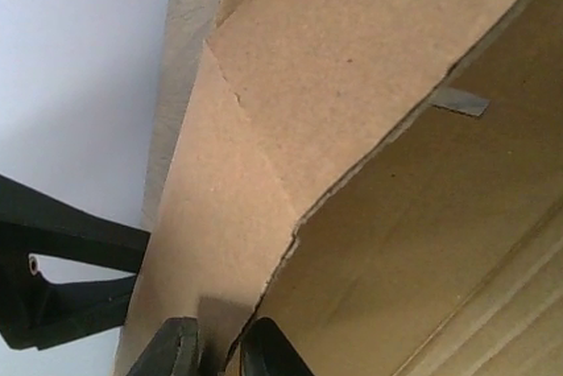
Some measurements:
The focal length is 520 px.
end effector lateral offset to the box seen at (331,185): 0.013 m to the right
